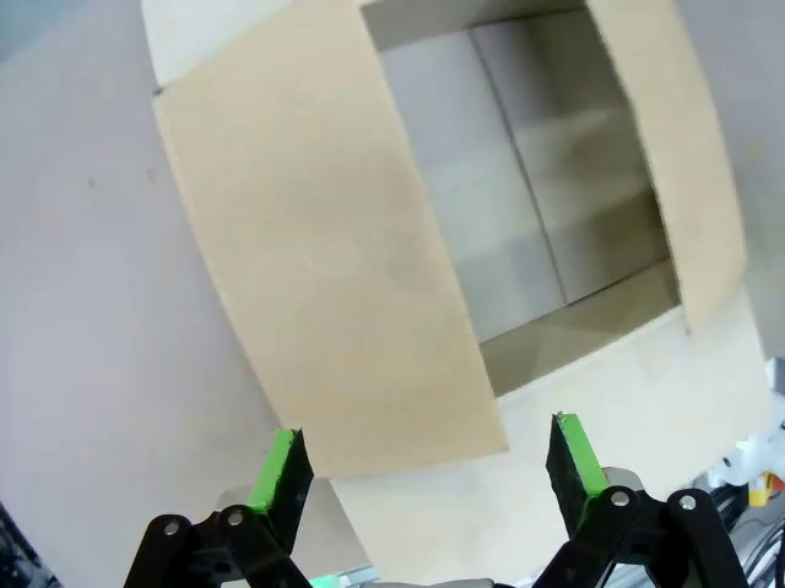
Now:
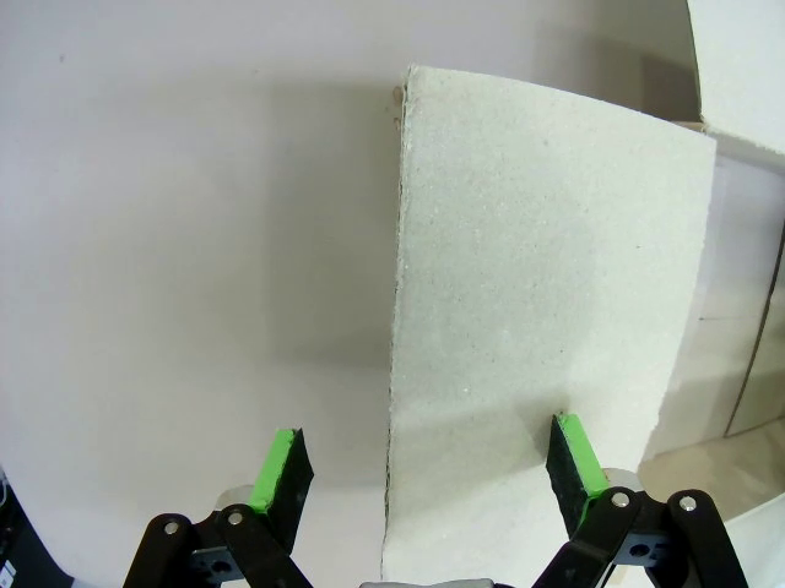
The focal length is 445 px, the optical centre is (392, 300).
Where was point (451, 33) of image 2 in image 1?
[105, 126]
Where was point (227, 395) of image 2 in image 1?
[87, 401]
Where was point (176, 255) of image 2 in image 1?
[33, 322]
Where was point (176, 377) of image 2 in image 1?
[60, 400]
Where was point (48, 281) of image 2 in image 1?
out of view
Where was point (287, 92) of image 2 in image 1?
[46, 208]
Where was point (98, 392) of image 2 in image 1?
[31, 428]
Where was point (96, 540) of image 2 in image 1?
[79, 558]
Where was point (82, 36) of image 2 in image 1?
out of view
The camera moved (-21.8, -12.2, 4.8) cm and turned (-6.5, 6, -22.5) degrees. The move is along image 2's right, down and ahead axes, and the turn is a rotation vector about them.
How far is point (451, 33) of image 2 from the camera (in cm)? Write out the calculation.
Match in image 1: (105, 126)
Lens distortion: too large to triangulate
Depth by eye ≈ 20.3 cm
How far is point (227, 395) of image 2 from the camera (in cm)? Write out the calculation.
Match in image 1: (87, 401)
Lens distortion: too large to triangulate
Depth by eye ≈ 25.7 cm
